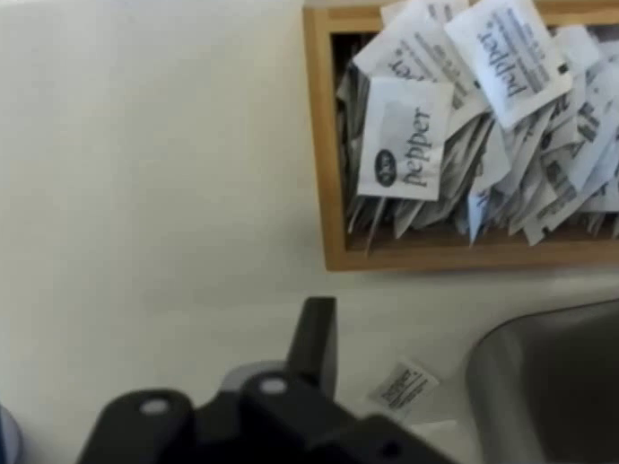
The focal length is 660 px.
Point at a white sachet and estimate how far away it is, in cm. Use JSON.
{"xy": [496, 31], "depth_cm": 19.5}
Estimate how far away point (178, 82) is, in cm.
26.0
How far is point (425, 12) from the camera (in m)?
0.191
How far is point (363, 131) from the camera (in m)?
0.206
